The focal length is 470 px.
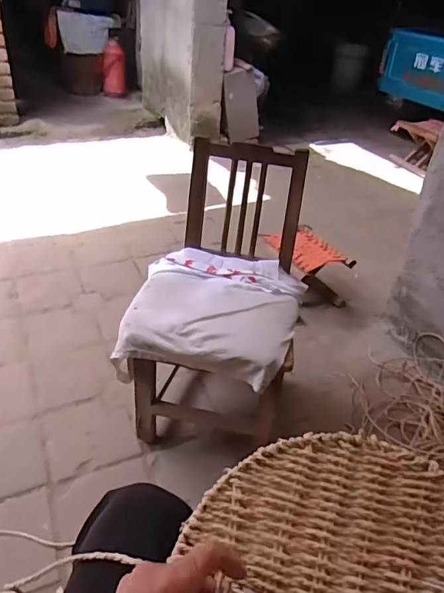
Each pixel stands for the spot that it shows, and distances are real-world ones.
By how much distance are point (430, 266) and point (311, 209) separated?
1.29 metres

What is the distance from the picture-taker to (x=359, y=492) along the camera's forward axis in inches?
15.81

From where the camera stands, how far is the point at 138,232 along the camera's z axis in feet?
6.63

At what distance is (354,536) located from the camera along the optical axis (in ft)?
1.26

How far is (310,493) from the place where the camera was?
40.4 centimetres

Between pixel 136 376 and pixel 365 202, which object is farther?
pixel 365 202

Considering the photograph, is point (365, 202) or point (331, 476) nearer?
point (331, 476)

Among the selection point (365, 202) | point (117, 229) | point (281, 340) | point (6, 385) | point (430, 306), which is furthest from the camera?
point (365, 202)

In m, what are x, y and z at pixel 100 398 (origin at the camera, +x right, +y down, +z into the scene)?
(-0.314, 0.263, 1.224)

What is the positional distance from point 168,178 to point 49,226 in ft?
2.18

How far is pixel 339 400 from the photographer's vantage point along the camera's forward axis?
3.911 ft

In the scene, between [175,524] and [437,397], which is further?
[437,397]

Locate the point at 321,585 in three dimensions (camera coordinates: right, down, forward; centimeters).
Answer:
(7.8, 22.4, 36.8)

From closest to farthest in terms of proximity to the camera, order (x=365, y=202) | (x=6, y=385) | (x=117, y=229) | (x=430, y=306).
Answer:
(x=6, y=385), (x=430, y=306), (x=117, y=229), (x=365, y=202)

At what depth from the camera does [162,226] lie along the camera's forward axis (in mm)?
2108

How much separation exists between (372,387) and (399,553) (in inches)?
38.09

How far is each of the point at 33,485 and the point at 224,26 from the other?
243.3 centimetres

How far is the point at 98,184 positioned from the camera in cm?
247.5

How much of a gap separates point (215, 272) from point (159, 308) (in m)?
0.18

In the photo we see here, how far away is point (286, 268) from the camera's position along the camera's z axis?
114.4 cm

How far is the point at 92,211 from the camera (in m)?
2.33

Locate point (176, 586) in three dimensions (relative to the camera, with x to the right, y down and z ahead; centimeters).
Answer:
(-3.0, 19.3, 31.6)

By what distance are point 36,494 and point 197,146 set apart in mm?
826
